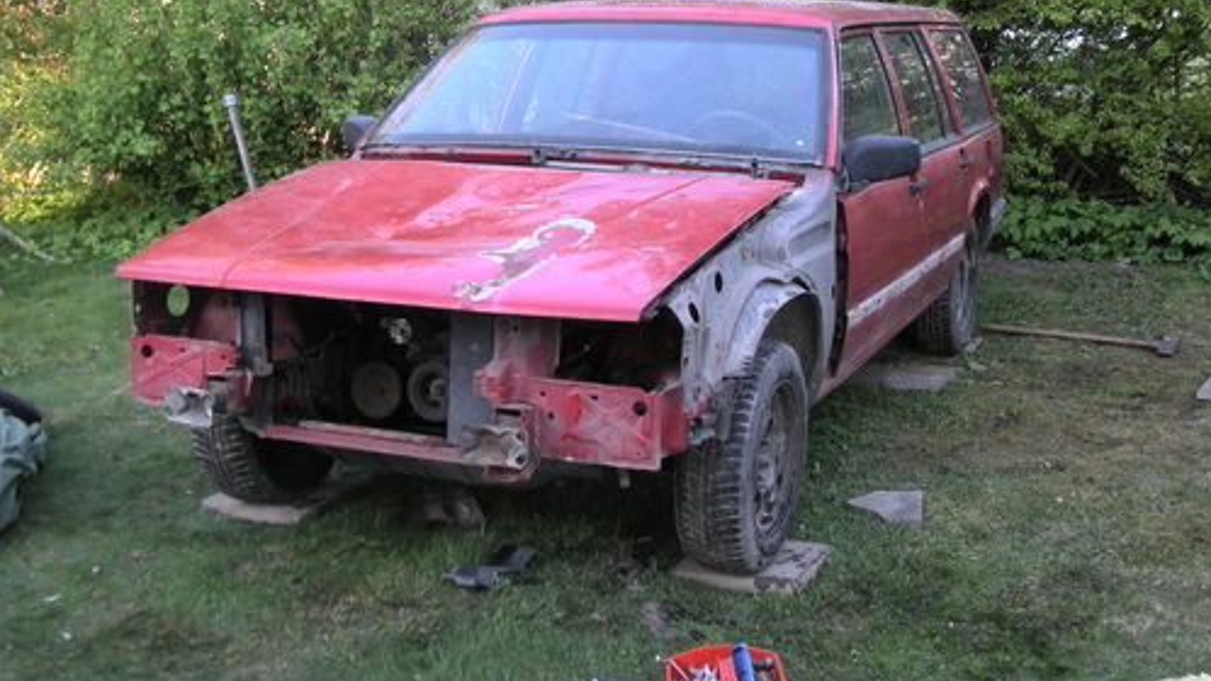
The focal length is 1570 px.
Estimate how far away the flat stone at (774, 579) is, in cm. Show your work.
Edge pixels: (673, 577), (831, 547)
Actual size ≈ 43.0 cm
Size in pixels = √((831 − 673)² + (577 − 547)²) = 161 px
Distance from the camera = focal length × actual size / size in pixels = 1570 × 43.0 / 161 = 419.3 cm
